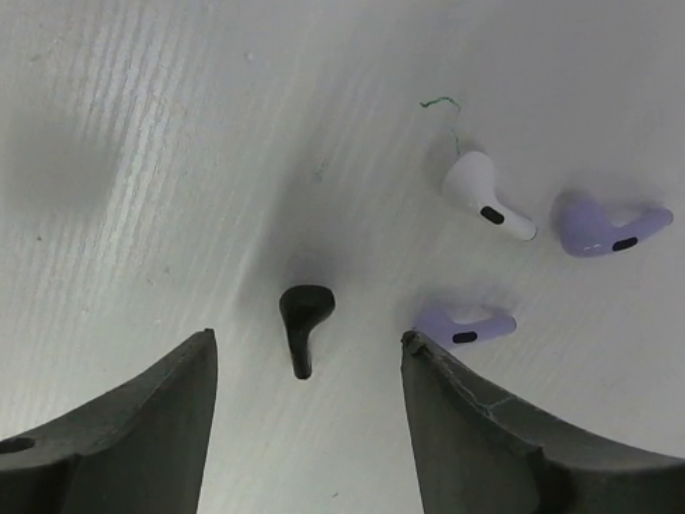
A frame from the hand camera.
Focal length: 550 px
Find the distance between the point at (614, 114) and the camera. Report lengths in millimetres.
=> around 155 mm
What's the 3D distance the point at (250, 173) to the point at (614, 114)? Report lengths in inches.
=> around 4.0 in
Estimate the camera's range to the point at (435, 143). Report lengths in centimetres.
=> around 15.5 cm
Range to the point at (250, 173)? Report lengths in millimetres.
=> around 154 mm
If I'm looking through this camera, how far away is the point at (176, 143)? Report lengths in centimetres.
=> around 15.0 cm
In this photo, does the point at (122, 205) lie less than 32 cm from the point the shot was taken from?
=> yes
